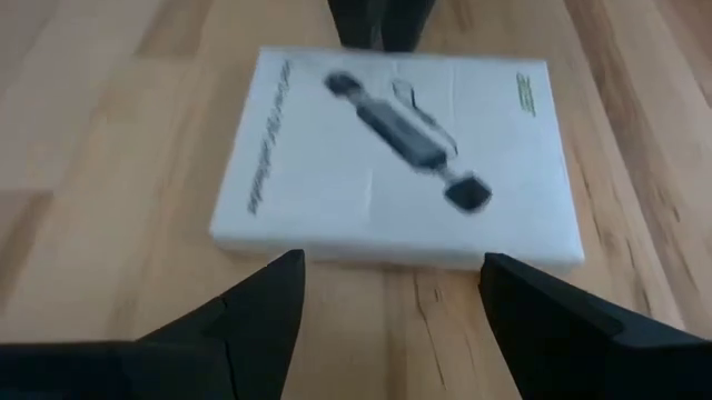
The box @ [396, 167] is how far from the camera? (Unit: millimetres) About 121 millimetres.
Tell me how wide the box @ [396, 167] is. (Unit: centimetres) About 11.4 centimetres.
